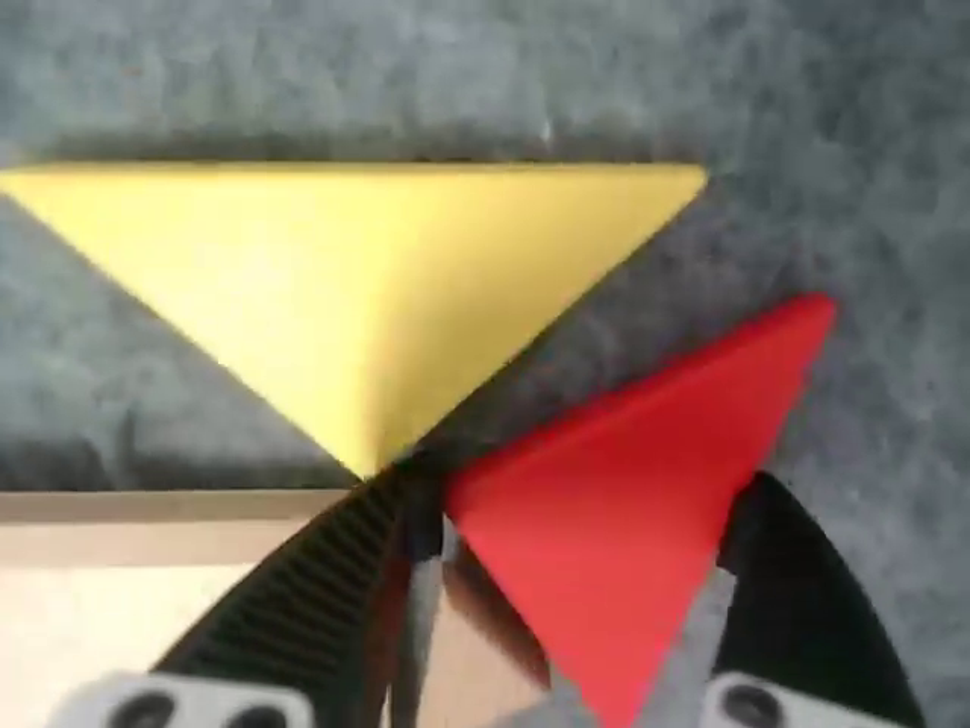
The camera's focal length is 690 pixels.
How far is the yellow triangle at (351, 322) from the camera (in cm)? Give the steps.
Actual size ≈ 4.8 cm
Endpoints: (351, 467), (352, 166)
Size in the image = √((352 − 351)² + (467 − 166)²) = 301 px
Depth = focal length × actual size ÷ size in the image = 690 × 4.8 ÷ 301 = 11.0 cm
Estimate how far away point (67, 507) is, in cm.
12.1
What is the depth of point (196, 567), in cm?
12.8
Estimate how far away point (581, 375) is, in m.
0.115
